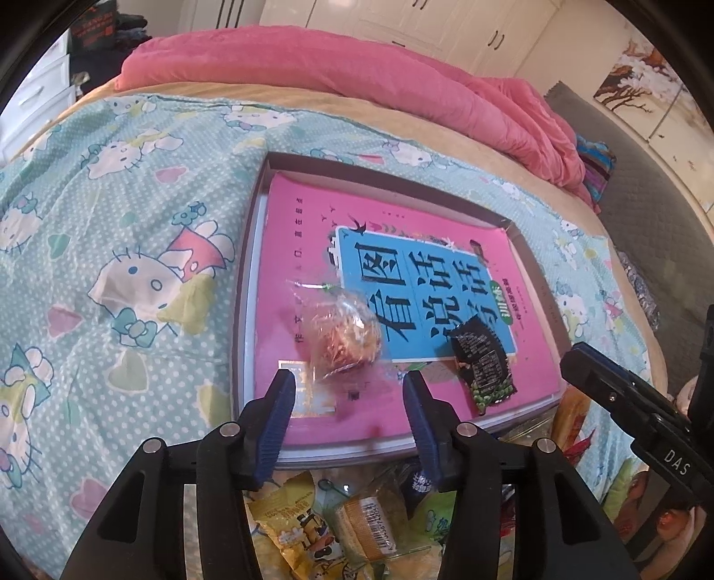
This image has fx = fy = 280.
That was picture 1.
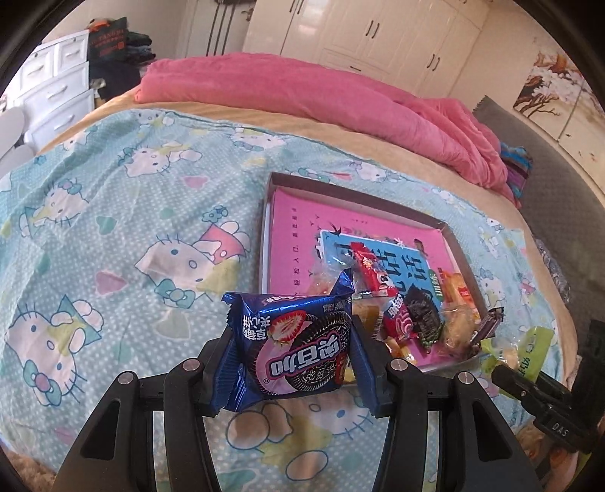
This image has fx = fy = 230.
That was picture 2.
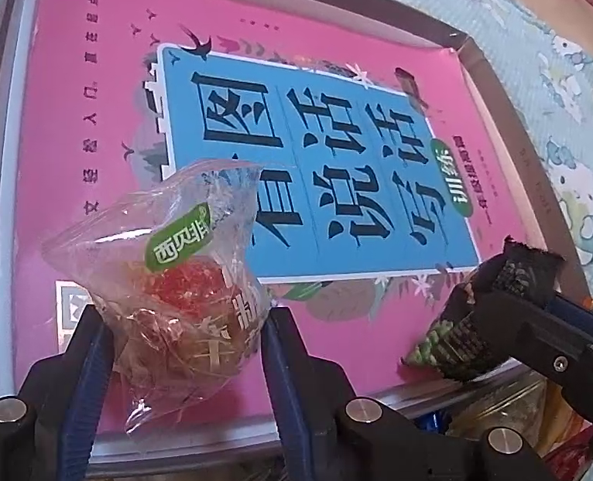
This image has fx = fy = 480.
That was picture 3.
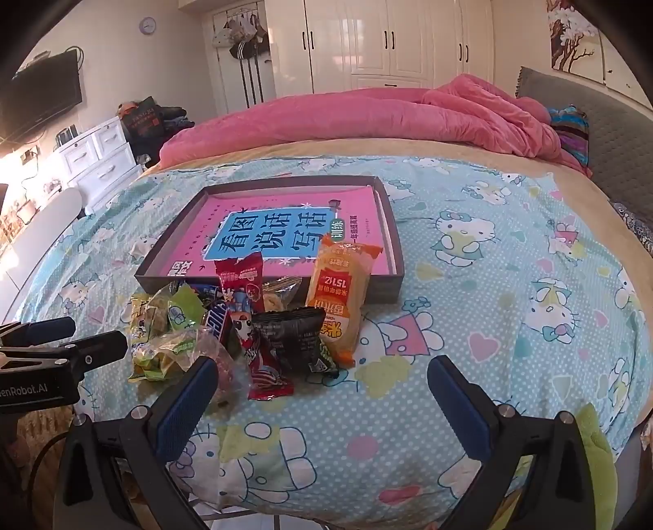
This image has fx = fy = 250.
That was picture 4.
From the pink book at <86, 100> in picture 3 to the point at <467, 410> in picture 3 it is 8 inches.
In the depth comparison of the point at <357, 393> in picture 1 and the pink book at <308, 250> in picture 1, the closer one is the point at <357, 393> in picture 1.
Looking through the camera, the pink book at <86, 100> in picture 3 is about 7 inches away.
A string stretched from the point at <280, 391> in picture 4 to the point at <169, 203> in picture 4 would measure 18 inches.
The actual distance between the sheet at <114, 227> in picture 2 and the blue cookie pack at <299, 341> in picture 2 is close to 9 inches.
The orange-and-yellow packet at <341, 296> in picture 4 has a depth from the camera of 8 inches.
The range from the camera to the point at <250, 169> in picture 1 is 8 inches.
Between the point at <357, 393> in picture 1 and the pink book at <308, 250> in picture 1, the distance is 4 inches.
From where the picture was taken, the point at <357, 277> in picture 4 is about 8 inches away.
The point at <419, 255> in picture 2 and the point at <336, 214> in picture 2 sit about 5 inches from each other.
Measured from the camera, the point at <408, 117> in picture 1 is 18 inches away.
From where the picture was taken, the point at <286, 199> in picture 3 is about 8 inches away.
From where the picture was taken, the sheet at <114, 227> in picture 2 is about 7 inches away.
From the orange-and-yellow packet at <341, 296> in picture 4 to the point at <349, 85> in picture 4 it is 107 inches.
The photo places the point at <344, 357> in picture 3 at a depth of 7 inches.
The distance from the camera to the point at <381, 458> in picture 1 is 5 inches.
